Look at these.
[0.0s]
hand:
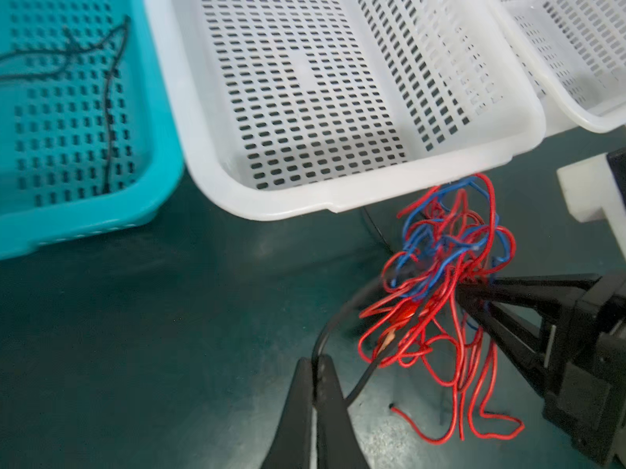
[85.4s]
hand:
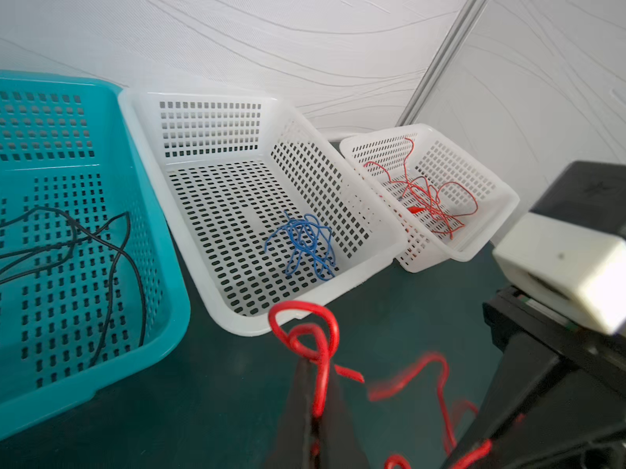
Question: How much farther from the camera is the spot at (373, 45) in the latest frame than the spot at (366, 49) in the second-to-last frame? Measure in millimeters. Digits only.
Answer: 218

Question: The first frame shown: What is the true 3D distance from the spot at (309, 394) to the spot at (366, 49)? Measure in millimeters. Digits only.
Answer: 350

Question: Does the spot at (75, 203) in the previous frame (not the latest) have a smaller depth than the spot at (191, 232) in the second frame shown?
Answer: Yep

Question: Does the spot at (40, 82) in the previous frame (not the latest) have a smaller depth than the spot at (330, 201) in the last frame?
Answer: Yep

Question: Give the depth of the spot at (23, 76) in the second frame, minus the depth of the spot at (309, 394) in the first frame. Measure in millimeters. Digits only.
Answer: 212

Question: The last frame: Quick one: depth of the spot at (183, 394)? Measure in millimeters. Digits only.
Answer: 256

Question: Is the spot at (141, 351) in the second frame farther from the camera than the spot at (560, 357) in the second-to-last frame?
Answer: Yep

